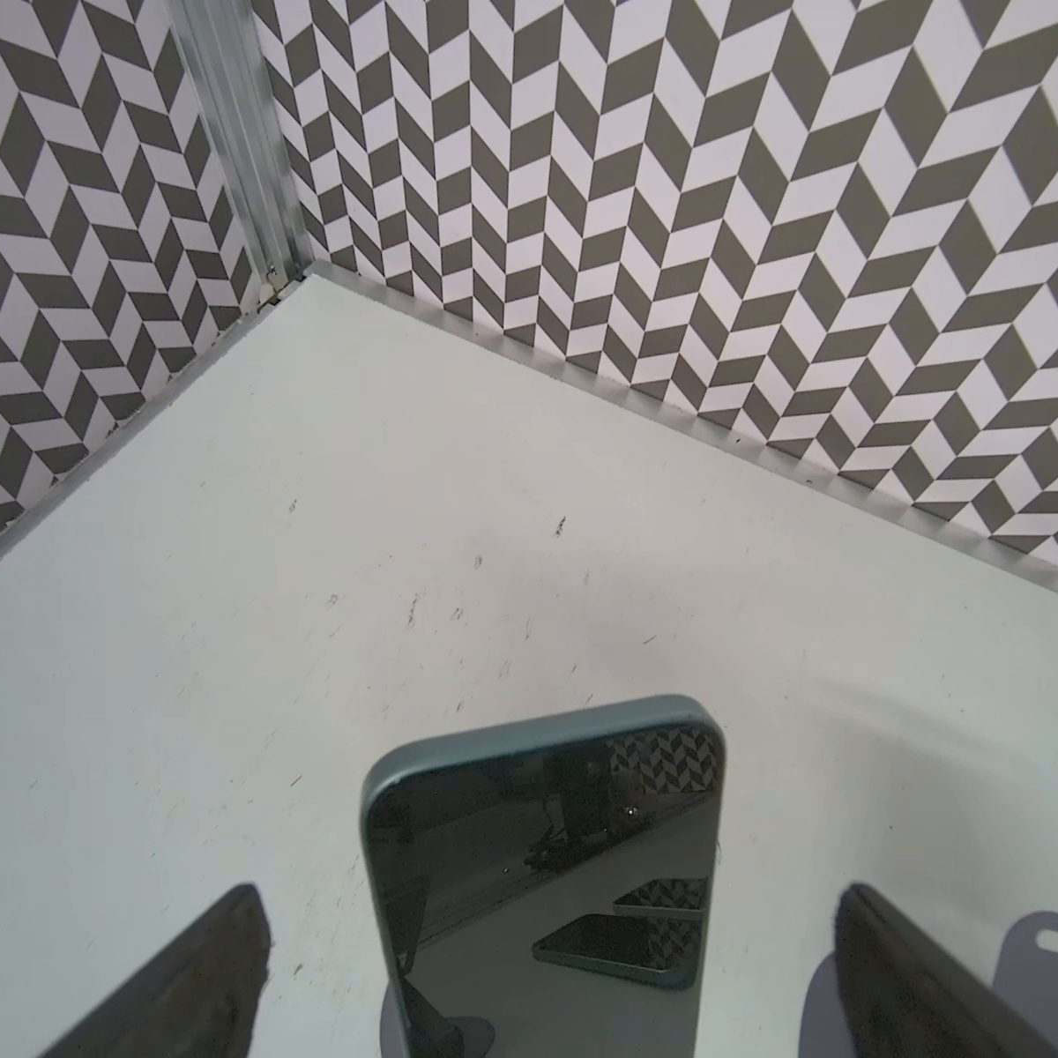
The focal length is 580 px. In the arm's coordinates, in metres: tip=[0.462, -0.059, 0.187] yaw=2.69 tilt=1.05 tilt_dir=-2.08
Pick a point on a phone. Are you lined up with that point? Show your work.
Phone: at (522, 824)
Where the gripper would land if it went straight down: (491, 967)
Offset right in the image ≈ -0.001 m
Offset up in the image ≈ 0.017 m
Image right, in the arm's axes = (cos(yaw), sin(yaw)) = (cos(2.69), sin(2.69)) = (-0.900, 0.436)
Image up, in the arm's axes = (-sin(yaw), cos(yaw)) = (-0.436, -0.900)
Move = offset right × image right + offset up × image up = -0.001 × (-0.900, 0.436) + 0.017 × (-0.436, -0.900) = (-0.007, -0.016) m
Target = tip + move = (0.462, -0.059) + (-0.007, -0.016) = (0.455, -0.075) m
Length of the move = √((-0.007)² + (-0.016)²) = 0.017 m
Lined up (within 0.02 m)? 0.017 < 0.02, so yes
